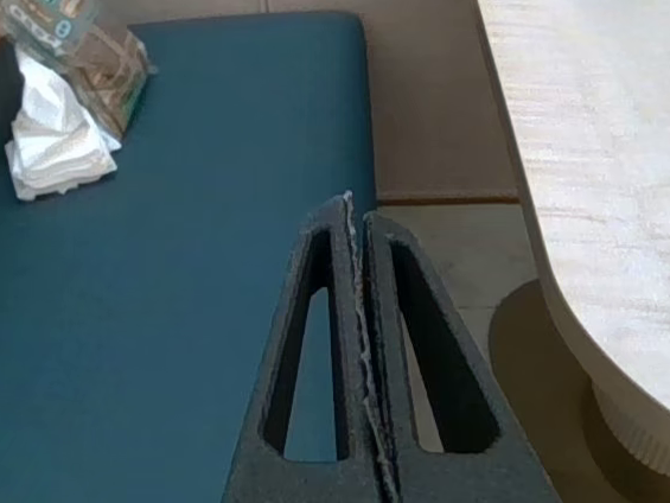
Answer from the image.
[request] Pixel (640, 277) is it farther from camera than pixel (533, 14)? Answer yes or no.
[reply] No.
[request] Which one is farther, camera-wise: pixel (240, 158) or pixel (440, 218)?
[reply] pixel (440, 218)
[request] Say which is nearer to the lens: pixel (317, 152) or pixel (110, 387).
[reply] pixel (110, 387)
[request] Distance of pixel (317, 172) from the lens? (Unit: mm)
[reply] 981
[request] What is the direct line distance between pixel (317, 172) and pixel (440, 218)? (Unit: mm)
[reply] 709
